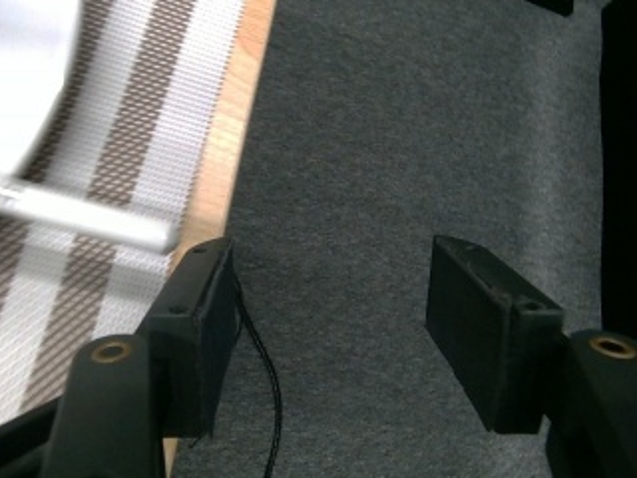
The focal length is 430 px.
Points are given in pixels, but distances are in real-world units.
Point (365, 411) and point (52, 307) sit about 73.6 cm from each other.
Point (594, 182) lies at a distance from point (444, 60) of about 44.2 cm.
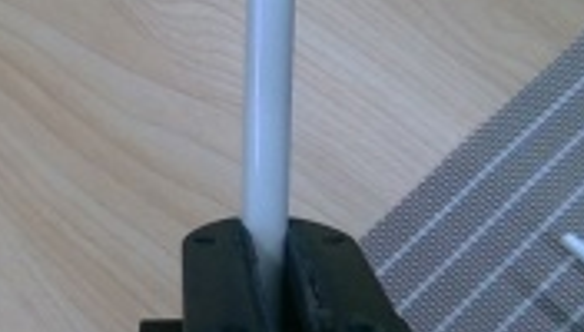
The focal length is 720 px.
Point (506, 61) and point (38, 287) sit about 18.2 cm from each other.
Point (486, 280) lies at a distance from point (54, 87) of about 16.7 cm.
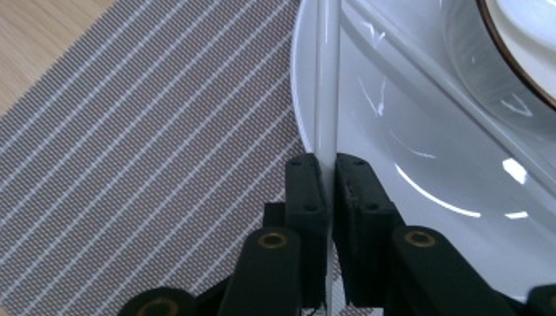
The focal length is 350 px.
Point (153, 166) and point (416, 218) sit about 12.9 cm from each other.
Point (355, 234) lies at a distance from point (160, 160) of about 12.6 cm.
